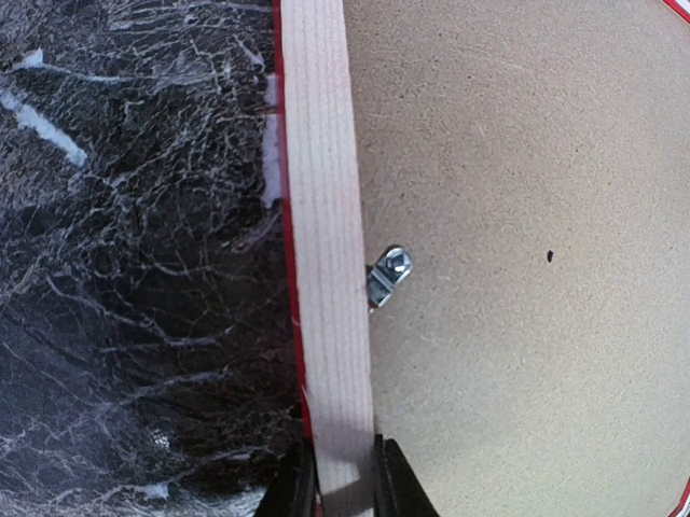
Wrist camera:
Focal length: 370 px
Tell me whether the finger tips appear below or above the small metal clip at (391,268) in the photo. below
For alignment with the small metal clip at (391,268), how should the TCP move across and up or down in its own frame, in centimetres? 1.2 cm right, then 4.7 cm up
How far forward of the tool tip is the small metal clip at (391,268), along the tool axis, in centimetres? 2.2 cm
